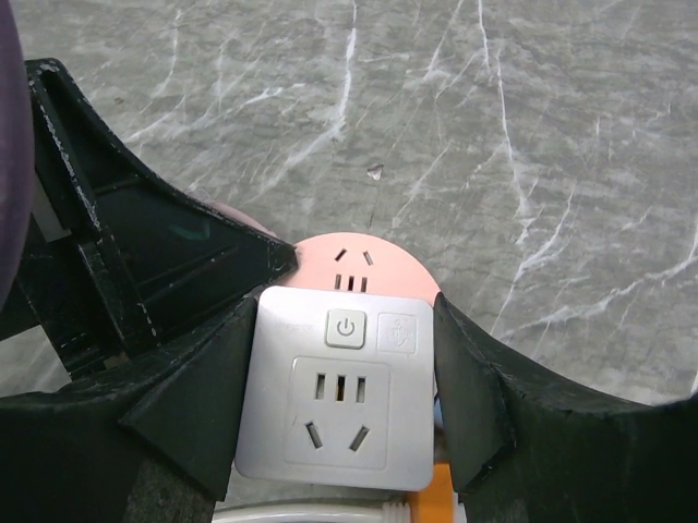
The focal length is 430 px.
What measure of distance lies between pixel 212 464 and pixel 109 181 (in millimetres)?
83

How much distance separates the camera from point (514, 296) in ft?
0.74

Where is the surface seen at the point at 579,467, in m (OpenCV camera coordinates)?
(0.028, 0.026, 0.053)

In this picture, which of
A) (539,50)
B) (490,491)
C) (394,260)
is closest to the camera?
(490,491)

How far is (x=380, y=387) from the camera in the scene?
0.441 feet

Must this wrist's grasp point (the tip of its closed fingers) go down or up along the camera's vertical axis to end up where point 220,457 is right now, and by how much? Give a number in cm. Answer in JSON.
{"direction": "down", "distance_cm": 3.4}

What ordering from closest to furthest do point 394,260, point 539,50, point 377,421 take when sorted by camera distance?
1. point 377,421
2. point 394,260
3. point 539,50

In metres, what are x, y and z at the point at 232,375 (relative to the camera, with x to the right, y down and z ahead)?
(-0.036, 0.033, 0.123)

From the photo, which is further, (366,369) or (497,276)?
(497,276)

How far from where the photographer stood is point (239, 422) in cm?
12.9

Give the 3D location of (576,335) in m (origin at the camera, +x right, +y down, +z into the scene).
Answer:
(0.114, 0.039, 0.221)

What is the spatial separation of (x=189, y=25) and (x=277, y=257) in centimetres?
20.0

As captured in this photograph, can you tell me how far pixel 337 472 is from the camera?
12.4 cm

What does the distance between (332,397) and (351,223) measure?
0.398ft

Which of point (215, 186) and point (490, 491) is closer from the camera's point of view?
point (490, 491)

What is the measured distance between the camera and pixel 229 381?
4.75 inches

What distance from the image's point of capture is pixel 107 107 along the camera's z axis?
255 millimetres

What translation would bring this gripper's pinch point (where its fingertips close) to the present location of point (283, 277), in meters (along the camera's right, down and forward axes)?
(-0.028, -0.010, 0.042)

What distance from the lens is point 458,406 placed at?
107 mm

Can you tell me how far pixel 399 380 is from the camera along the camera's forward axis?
136mm

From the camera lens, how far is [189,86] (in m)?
0.26

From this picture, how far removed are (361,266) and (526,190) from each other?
11.4 centimetres

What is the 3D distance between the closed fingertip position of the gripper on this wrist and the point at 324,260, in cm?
6.2

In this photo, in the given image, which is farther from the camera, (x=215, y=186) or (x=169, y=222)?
(x=215, y=186)

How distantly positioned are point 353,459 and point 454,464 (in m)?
0.03

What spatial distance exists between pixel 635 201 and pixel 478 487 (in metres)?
0.23

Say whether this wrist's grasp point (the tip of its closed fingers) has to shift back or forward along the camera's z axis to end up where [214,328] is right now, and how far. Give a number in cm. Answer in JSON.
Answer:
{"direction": "back", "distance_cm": 3.2}
